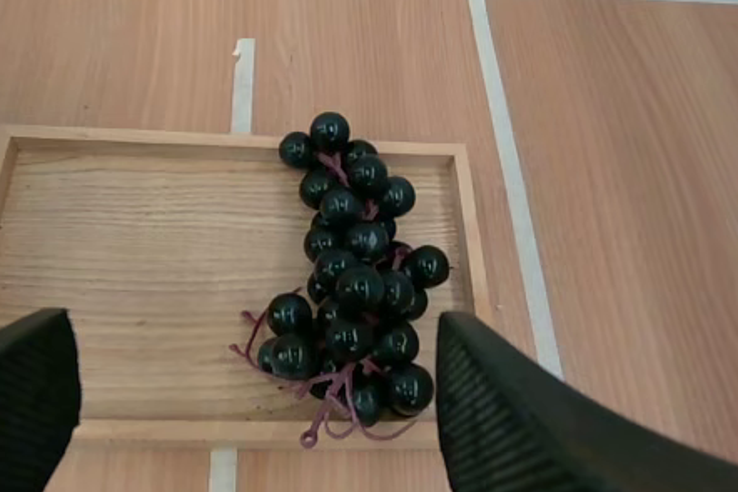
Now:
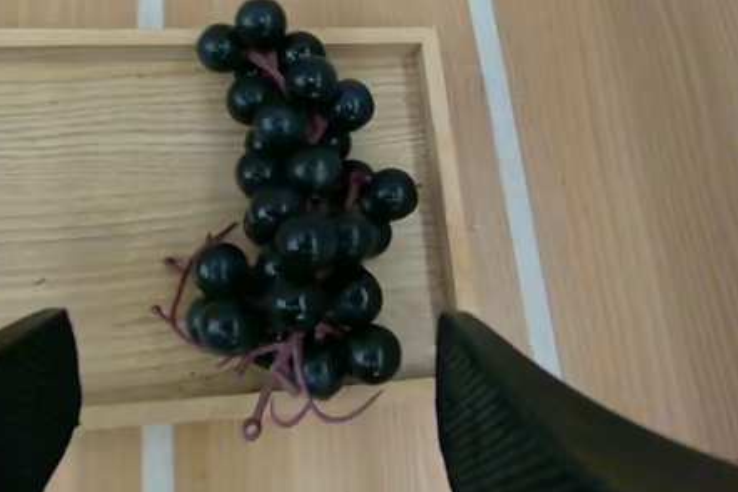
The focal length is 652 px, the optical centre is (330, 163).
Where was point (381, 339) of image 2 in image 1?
[417, 374]
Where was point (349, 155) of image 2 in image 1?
[395, 237]
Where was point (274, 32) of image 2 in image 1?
[340, 138]
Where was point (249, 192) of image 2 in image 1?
[314, 257]
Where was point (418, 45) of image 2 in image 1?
[451, 157]
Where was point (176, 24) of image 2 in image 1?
[261, 133]
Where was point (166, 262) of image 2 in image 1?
[243, 314]
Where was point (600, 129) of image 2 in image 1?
[606, 234]
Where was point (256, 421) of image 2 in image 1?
[313, 432]
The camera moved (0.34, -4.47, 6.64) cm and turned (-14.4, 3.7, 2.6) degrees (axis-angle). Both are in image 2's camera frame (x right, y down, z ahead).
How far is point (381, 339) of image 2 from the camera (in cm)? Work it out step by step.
Same point in image 1: (417, 374)
Lens distortion: small
With the camera's turn undone = (417, 374) rotated by (14.4, -3.7, -2.6) degrees = (377, 200)
Shift in y = 200 - 339 = -139 px
Pixels from centre = 200 - 163 = 37 px
Depth = (focal length * move down - pixels from centre * move ahead) / shift = (652 * (-4.47) - 37 * 6.64) / (-139) = (-2914.44 - 245.68) / (-139) = -3160.12 / (-139) = 22.7 cm
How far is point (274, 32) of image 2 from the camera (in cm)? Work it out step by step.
Same point in image 1: (340, 138)
Lens distortion: small
With the camera's turn undone = (340, 138) rotated by (14.4, -3.7, -2.6) degrees = (292, -31)
Shift in y = -31 - 32 = -63 px
Pixels from centre = -31 - 163 = -194 px
Depth = (focal length * move down - pixels from centre * move ahead) / shift = (652 * (-4.47) - (-194) * 6.64) / (-63) = (-2914.44 - (-1288.16)) / (-63) = -1626.28 / (-63) = 25.8 cm
